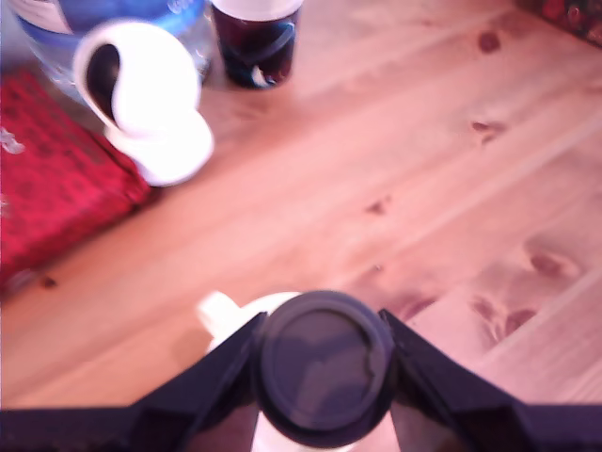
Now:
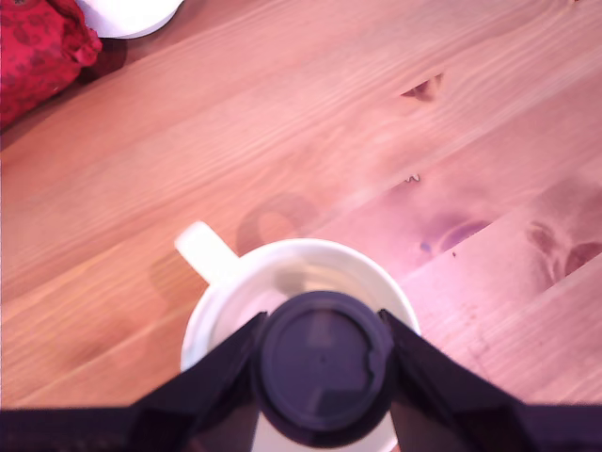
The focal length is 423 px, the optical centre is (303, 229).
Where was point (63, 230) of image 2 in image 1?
[107, 319]
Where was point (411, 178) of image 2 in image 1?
[375, 267]
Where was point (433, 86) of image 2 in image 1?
[384, 204]
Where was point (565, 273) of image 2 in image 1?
[506, 334]
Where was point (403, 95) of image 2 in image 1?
[363, 211]
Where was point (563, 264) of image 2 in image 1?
[503, 327]
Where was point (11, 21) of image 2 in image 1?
[88, 173]
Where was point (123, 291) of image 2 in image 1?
[150, 364]
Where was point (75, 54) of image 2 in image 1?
[130, 195]
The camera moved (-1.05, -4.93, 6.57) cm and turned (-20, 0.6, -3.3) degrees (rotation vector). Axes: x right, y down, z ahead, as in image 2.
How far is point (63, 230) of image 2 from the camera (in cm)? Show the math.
In image 1: (107, 319)
Lens distortion: small
With the camera's turn undone = (107, 319) rotated by (20, -0.6, 3.3) degrees = (103, 158)
Shift in y = 158 − 230 = -72 px
Pixels from centre = 158 − 229 = -71 px
Depth = (focal length × move down − pixels from centre × move ahead) / shift = (423 × (-4.93) − (-71) × 6.57) / (-72) = (-2085.39 − (-466.47)) / (-72) = -1618.92 / (-72) = 22.5 cm
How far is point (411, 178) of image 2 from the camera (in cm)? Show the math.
In image 1: (375, 267)
Lens distortion: small
With the camera's turn undone = (375, 267) rotated by (20, -0.6, 3.3) degrees = (374, 121)
Shift in y = 121 − 178 = -57 px
Pixels from centre = 121 − 229 = -108 px
Depth = (focal length × move down − pixels from centre × move ahead) / shift = (423 × (-4.93) − (-108) × 6.57) / (-57) = (-2085.39 − (-709.56)) / (-57) = -1375.83 / (-57) = 24.1 cm
